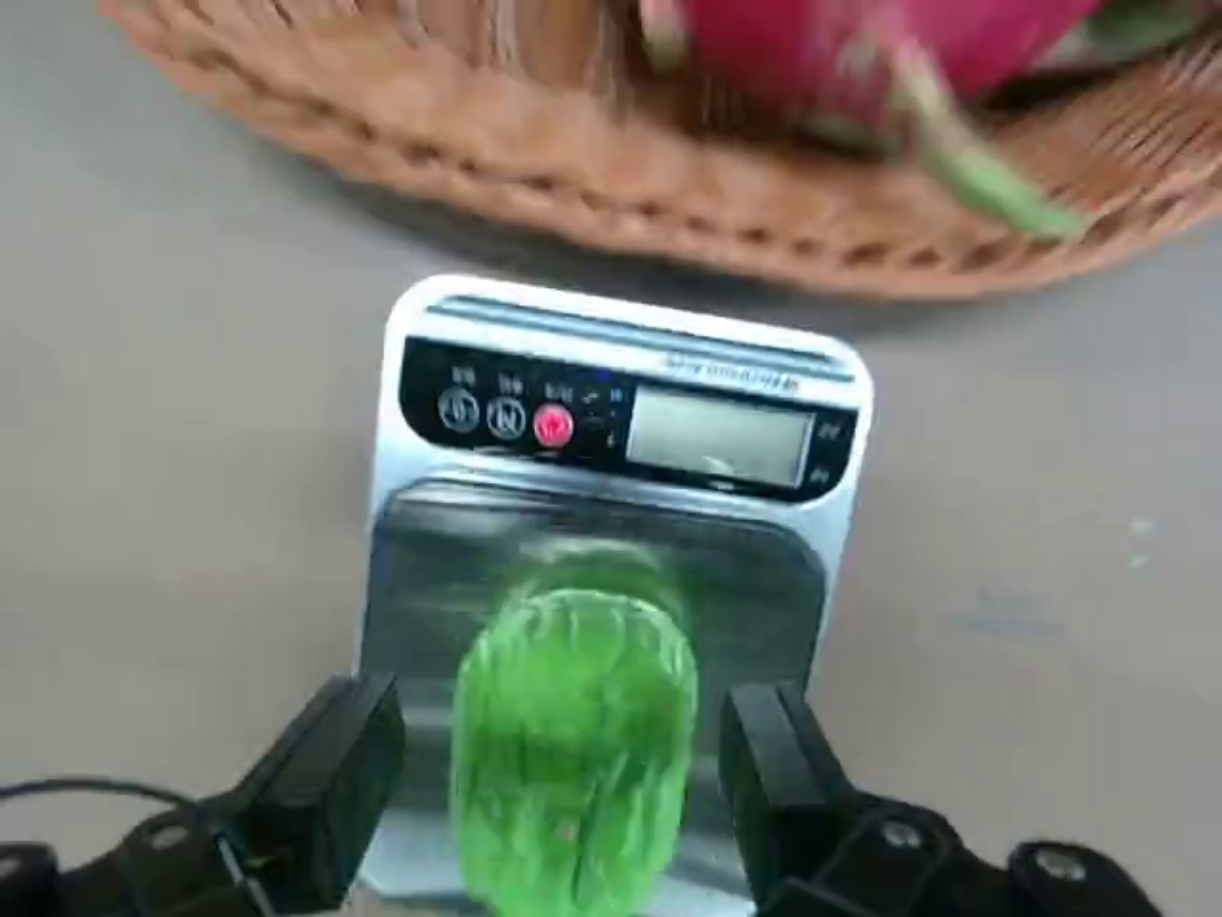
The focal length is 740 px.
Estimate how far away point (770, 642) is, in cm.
22.8
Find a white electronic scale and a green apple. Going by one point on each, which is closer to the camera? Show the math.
White electronic scale: at (623, 316), depth ≈ 22.3 cm
Green apple: at (573, 746), depth ≈ 15.8 cm
Comparison: 15.8 < 22.3
Closer to the camera: green apple
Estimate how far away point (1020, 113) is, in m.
0.211
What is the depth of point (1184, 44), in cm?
19.1
